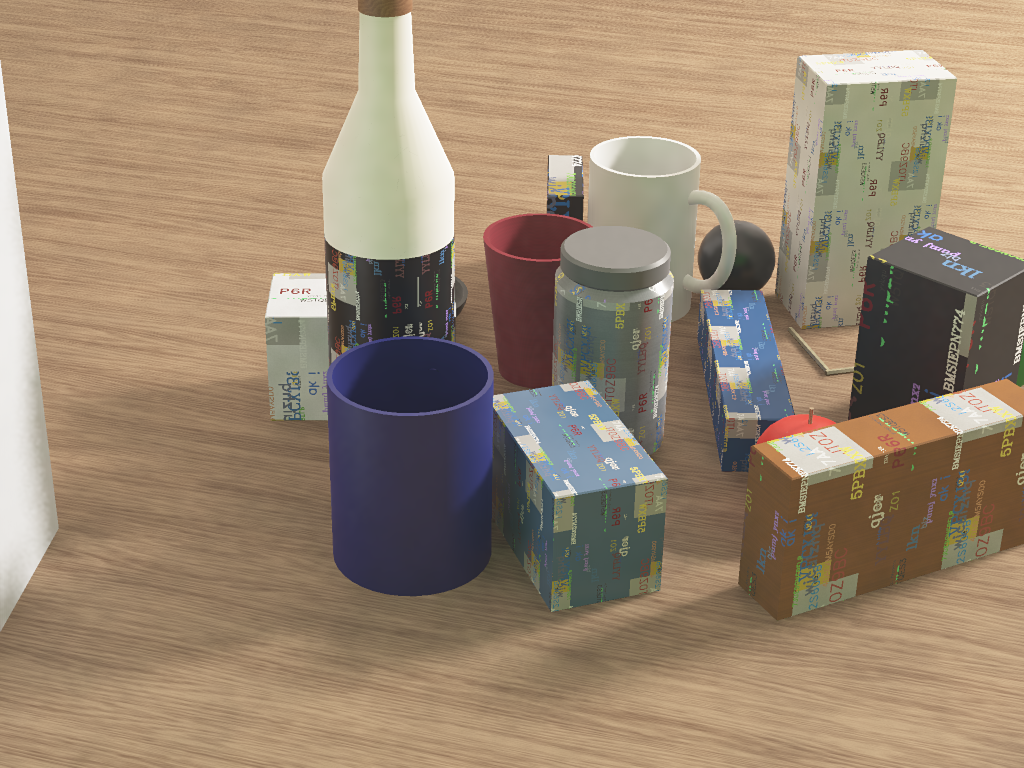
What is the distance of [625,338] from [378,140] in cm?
19.0

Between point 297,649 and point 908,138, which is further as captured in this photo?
point 908,138

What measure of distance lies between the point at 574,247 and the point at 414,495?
0.662 feet

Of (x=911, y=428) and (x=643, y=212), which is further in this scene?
(x=643, y=212)

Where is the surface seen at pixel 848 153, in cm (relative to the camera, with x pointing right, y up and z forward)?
(22.8, 15.6, 122.8)

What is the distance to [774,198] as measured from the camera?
149.9cm

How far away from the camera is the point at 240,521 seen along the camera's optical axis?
3.477ft

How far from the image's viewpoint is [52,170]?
152.7cm

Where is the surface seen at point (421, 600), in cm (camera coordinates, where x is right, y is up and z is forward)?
(-5.0, -11.9, 99.3)

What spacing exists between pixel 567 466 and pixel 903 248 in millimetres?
288

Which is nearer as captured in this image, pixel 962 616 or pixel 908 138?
pixel 962 616

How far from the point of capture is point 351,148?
101.3 centimetres

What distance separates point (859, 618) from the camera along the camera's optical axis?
985mm

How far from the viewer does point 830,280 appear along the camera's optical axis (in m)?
1.273

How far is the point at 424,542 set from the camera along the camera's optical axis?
98.1 centimetres

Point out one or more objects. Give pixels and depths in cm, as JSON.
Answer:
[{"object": "mug", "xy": [411, 464], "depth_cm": 95.6}]

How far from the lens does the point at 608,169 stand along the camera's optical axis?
1246 millimetres

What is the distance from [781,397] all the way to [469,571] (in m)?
0.243
